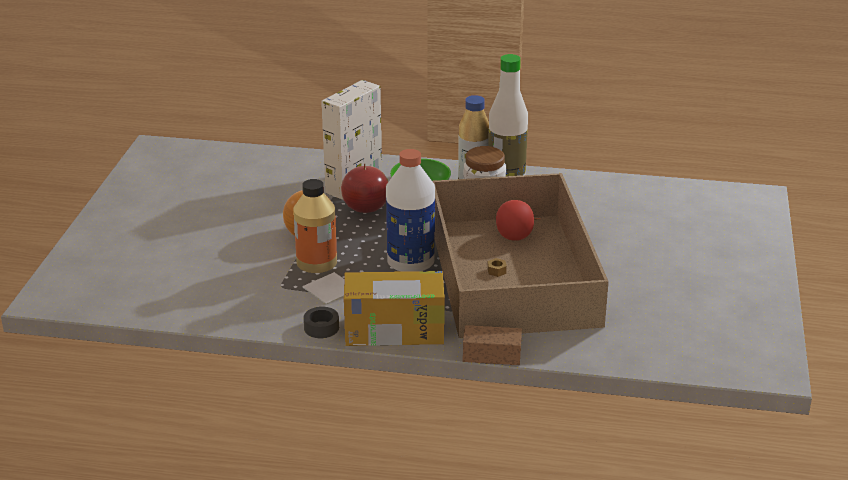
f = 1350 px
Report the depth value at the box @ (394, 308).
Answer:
1.77 meters.
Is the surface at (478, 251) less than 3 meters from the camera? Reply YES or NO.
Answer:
YES.
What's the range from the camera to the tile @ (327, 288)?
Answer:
1.91 meters.
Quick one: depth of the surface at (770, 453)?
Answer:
3.00 meters.
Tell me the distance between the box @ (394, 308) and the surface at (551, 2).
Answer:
3.68 meters.
